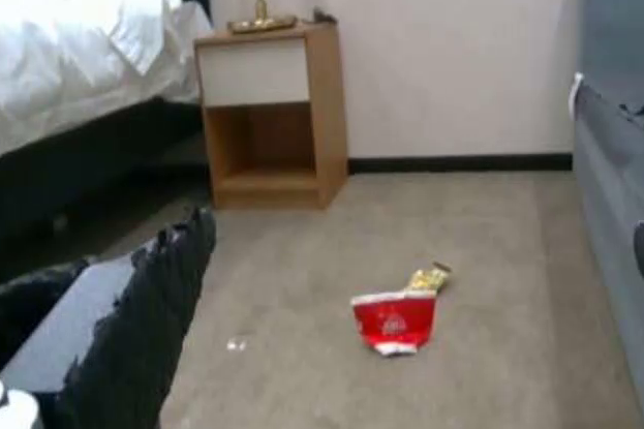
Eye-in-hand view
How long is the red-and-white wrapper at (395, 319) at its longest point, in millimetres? I'd guess 154 millimetres.
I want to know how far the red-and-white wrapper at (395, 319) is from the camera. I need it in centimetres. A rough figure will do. I'd estimate 101 centimetres.
